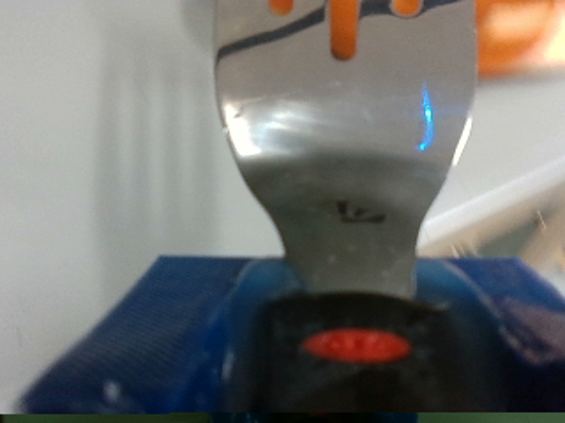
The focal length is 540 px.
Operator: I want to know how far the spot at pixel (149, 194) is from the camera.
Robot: 0.181 metres
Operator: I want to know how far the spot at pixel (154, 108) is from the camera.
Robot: 0.197 metres
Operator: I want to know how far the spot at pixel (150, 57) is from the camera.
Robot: 0.208 metres
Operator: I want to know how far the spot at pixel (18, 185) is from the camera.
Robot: 0.175 metres
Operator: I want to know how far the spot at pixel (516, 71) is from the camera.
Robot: 0.226 metres
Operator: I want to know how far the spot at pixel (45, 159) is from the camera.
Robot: 0.181 metres
